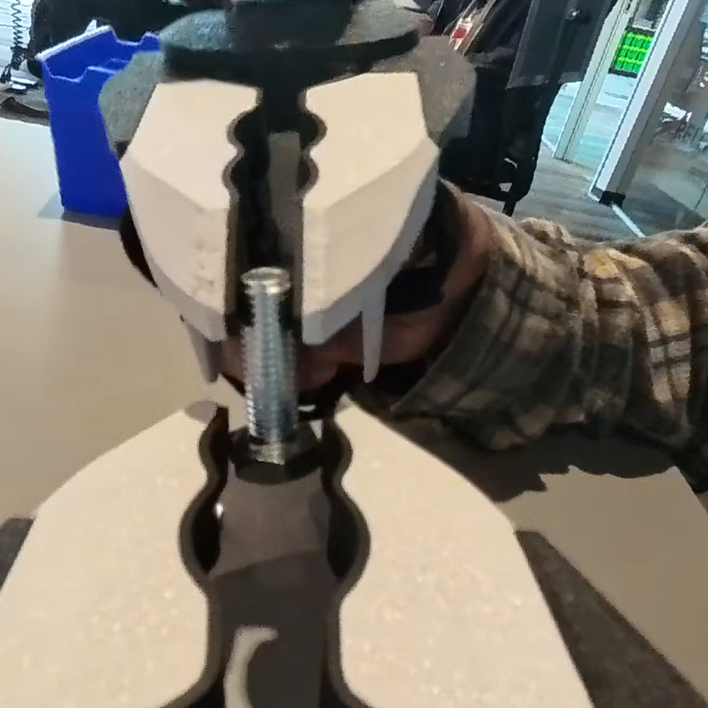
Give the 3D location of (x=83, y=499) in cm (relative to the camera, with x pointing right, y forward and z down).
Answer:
(-4.0, 9.2, 2.2)

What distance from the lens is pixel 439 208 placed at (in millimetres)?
236

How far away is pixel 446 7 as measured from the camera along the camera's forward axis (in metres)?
1.95

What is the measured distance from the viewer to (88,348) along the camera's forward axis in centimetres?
35.7

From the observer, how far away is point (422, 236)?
23.0 cm

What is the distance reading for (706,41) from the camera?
4044mm

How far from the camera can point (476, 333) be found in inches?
12.02

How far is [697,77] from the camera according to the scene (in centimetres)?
412.1

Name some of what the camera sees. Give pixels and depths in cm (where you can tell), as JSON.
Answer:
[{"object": "bright threaded bolt", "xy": [263, 354], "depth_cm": 11.5}, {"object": "blue bin", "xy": [86, 129]}, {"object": "plaid sleeve", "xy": [693, 311], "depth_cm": 38.6}]

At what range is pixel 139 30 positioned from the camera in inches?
75.18
